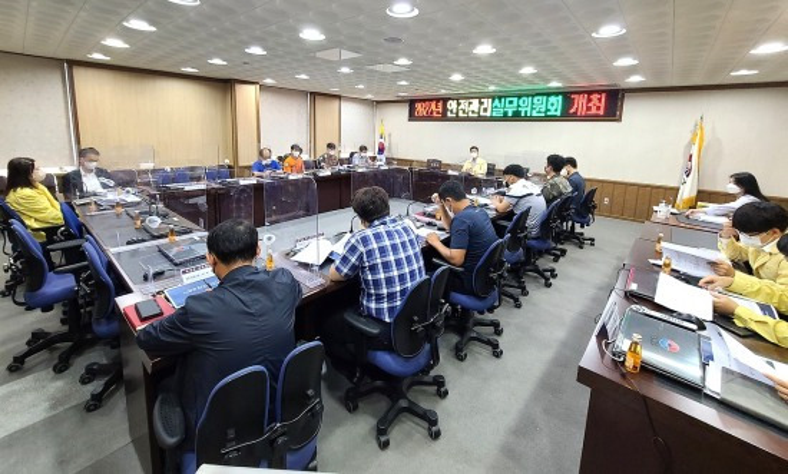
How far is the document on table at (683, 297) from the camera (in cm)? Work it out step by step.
Endpoints: (656, 286), (713, 310)
Actual size ≈ 29.9 cm
Size in pixels = sqrt((713 - 656)^2 + (310 - 286)^2) = 62 px
Focal length ≈ 370 px
Distance = focal length * actual size / size in pixels = 370 * 29.9 / 62 = 178.4 cm
